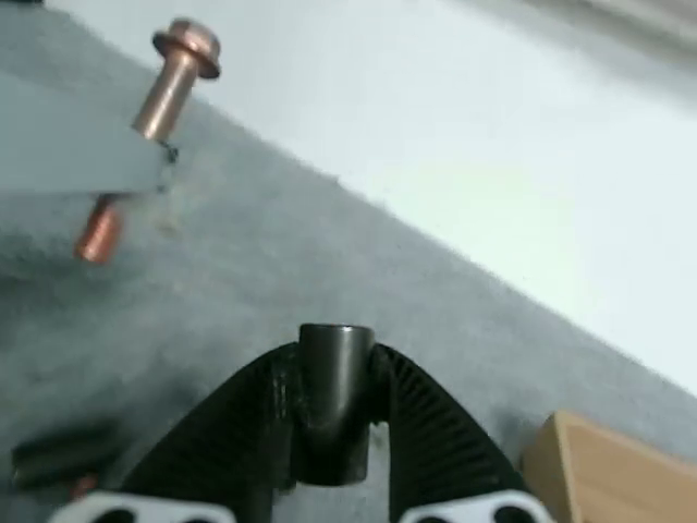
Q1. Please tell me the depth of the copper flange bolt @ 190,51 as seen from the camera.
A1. approximately 139 millimeters

